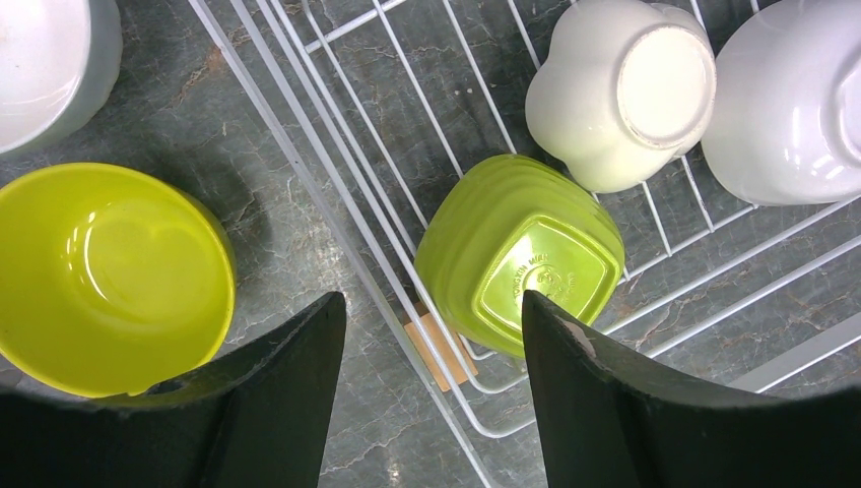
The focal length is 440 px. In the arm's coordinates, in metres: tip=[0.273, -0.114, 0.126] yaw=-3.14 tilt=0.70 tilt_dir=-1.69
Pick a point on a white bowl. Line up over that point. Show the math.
White bowl: pixel (61, 36)
Spot straight below the gripper: (417, 251)
Offset right in the image: about -0.171 m
Offset up in the image: about 0.107 m
Image right, in the arm's axes = (cos(yaw), sin(yaw)) = (cos(-3.14), sin(-3.14)) = (-1.000, -0.002)
Image up, in the arm's axes = (-sin(yaw), cos(yaw)) = (0.002, -1.000)
Move = offset right * image right + offset up * image up = -0.171 * (-1.000, -0.002) + 0.107 * (0.002, -1.000) = (0.171, -0.107) m
Goal = tip + move = (0.273, -0.114) + (0.171, -0.107) = (0.444, -0.221) m
Length of the move = sqrt(0.171^2 + (-0.107)^2) = 0.202 m
Lined up already (within 0.02 m)? 0.202 >= 0.02, so no
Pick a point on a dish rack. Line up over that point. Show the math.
Dish rack: pixel (312, 101)
Spot straight below the gripper: (417, 251)
Offset right in the image: about -0.055 m
Offset up in the image: about 0.079 m
Image right, in the arm's axes = (cos(yaw), sin(yaw)) = (cos(-3.14), sin(-3.14)) = (-1.000, -0.002)
Image up, in the arm's axes = (-sin(yaw), cos(yaw)) = (0.002, -1.000)
Move = offset right * image right + offset up * image up = -0.055 * (-1.000, -0.002) + 0.079 * (0.002, -1.000) = (0.055, -0.079) m
Goal = tip + move = (0.273, -0.114) + (0.055, -0.079) = (0.328, -0.193) m
Length of the move = sqrt(0.055^2 + (-0.079)^2) = 0.096 m
Lined up already (within 0.02 m)? 0.096 >= 0.02, so no
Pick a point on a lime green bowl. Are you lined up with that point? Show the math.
Lime green bowl: pixel (521, 234)
Spot straight below the gripper: (417, 251)
Offset right in the image: about 0.043 m
Offset up in the image: about 0.015 m
Image right, in the arm's axes = (cos(yaw), sin(yaw)) = (cos(-3.14), sin(-3.14)) = (-1.000, -0.002)
Image up, in the arm's axes = (-sin(yaw), cos(yaw)) = (0.002, -1.000)
Move = offset right * image right + offset up * image up = 0.043 * (-1.000, -0.002) + 0.015 * (0.002, -1.000) = (-0.043, -0.015) m
Goal = tip + move = (0.273, -0.114) + (-0.043, -0.015) = (0.230, -0.129) m
Length of the move = sqrt((-0.043)^2 + (-0.015)^2) = 0.046 m
Lined up (within 0.02 m)? 0.046 >= 0.02, so no
